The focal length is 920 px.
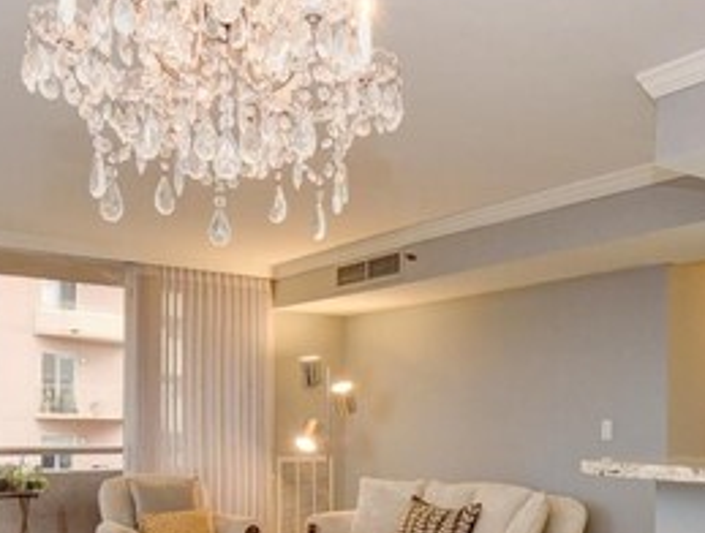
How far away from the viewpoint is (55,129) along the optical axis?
437cm

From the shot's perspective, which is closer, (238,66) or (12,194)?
(238,66)

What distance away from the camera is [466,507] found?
5.35 meters

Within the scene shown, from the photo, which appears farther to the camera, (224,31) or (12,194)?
(12,194)

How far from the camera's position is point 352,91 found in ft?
7.33

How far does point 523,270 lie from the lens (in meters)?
5.44

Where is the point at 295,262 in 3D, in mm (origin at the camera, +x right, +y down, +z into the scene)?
(-395, -4, 7363)

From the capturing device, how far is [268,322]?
306 inches

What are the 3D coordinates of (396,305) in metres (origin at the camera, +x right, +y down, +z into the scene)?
(0.35, 0.31, 7.14)

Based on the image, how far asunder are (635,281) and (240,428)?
11.6 feet

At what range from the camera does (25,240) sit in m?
6.78

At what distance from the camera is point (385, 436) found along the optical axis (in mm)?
7296

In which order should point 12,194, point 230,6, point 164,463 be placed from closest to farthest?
point 230,6
point 12,194
point 164,463

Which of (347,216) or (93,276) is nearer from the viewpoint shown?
(347,216)

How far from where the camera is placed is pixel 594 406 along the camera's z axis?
17.6 feet

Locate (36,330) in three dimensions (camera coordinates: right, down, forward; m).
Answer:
(-3.89, 0.90, 12.84)

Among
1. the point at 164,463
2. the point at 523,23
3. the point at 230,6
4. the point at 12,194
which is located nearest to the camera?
the point at 230,6

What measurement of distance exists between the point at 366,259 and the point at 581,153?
8.60 ft

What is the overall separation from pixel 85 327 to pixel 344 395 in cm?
607

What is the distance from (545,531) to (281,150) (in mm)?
3462

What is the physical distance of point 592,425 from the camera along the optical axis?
17.6 ft

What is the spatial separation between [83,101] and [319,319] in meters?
5.67

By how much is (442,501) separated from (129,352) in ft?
8.97
